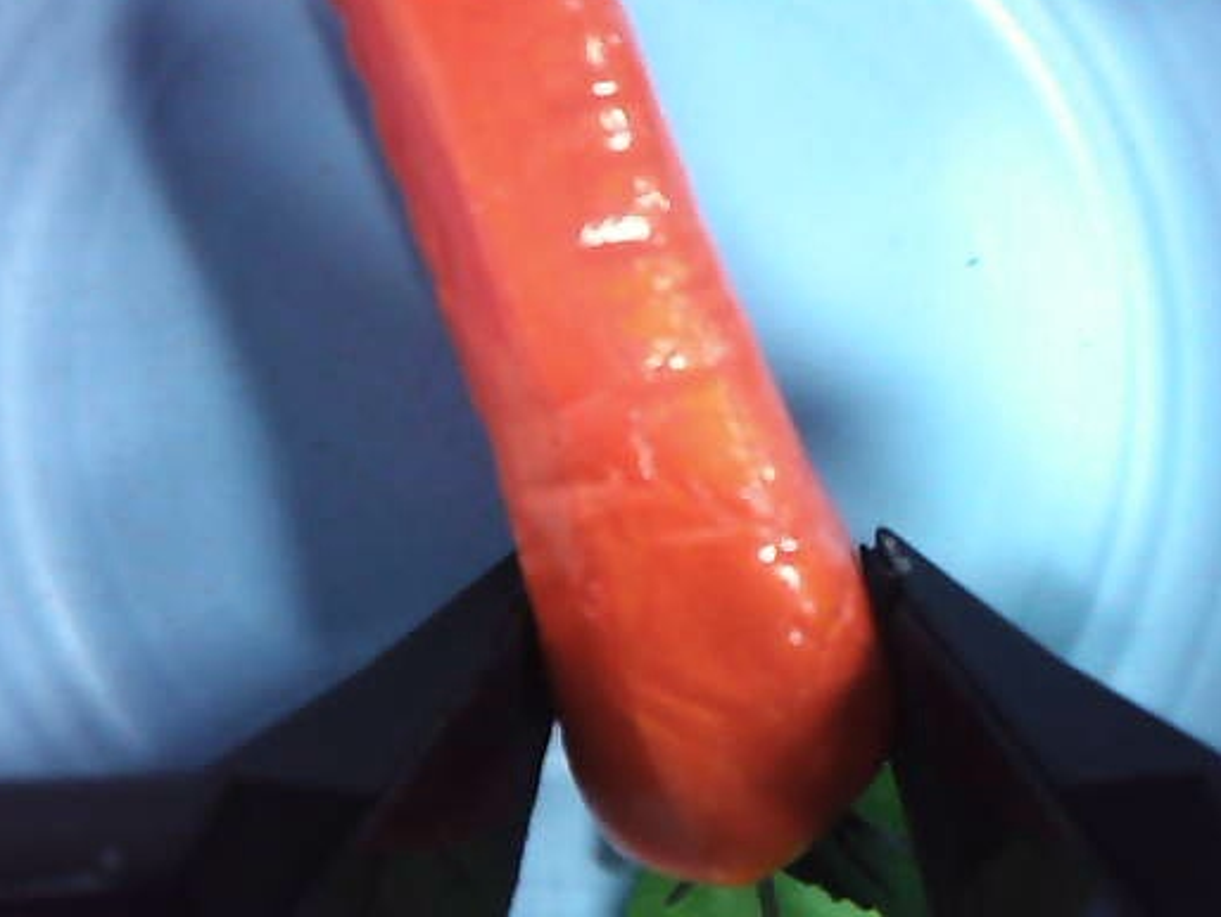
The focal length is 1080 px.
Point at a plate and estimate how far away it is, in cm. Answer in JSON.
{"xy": [1027, 210], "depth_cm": 18.9}
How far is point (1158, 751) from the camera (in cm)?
8.1
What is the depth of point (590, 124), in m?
0.11
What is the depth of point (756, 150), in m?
0.18
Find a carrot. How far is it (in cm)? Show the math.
Location: (680, 535)
Edges: (459, 348), (719, 266)
Span in the image = √((719 - 459)² + (348 - 266)²) = 273 px
True span ≈ 2.8 cm
Depth = focal length · true span / span in the image = 1080 · 2.8 / 273 = 11.1 cm
